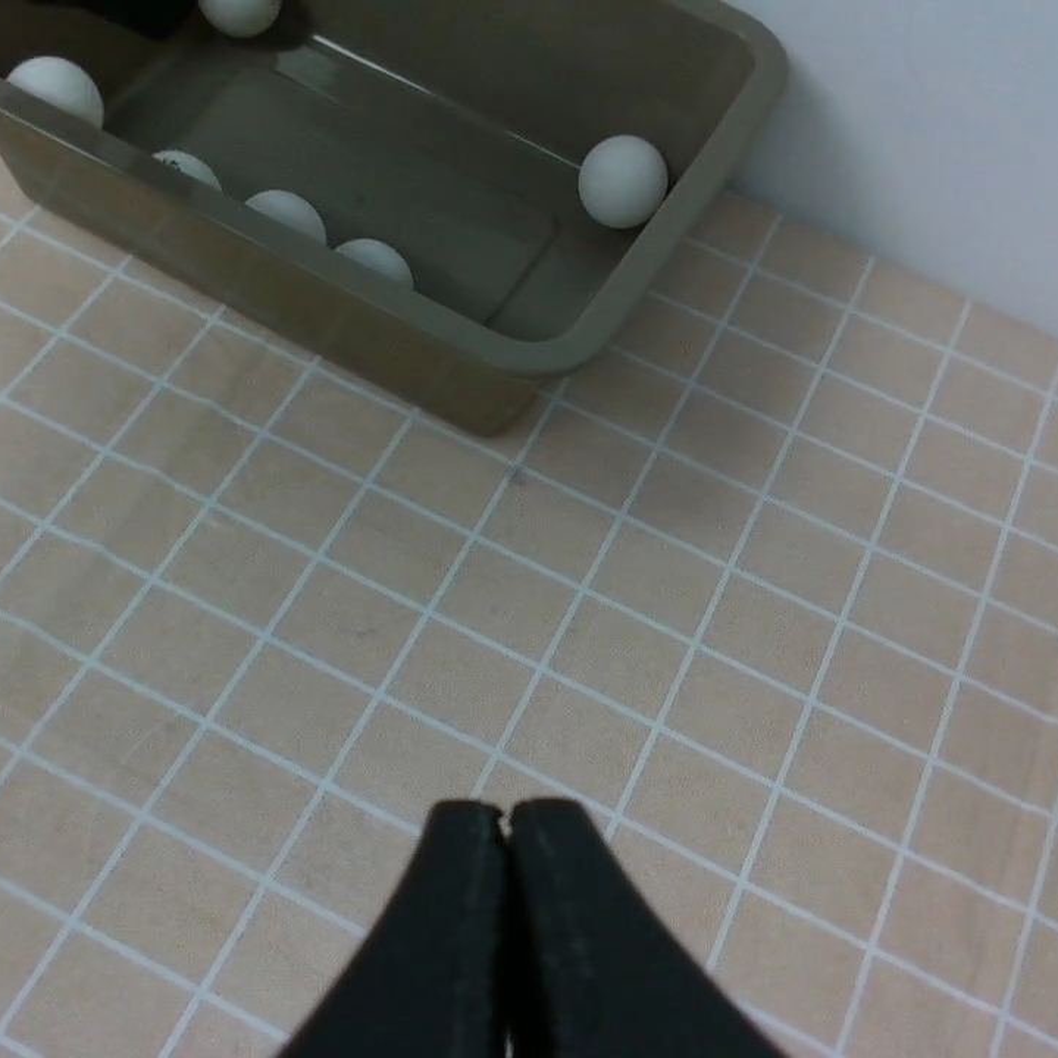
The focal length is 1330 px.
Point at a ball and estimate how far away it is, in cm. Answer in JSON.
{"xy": [626, 171], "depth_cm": 58.1}
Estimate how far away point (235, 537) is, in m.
0.507
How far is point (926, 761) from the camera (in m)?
0.495
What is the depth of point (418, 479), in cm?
53.1
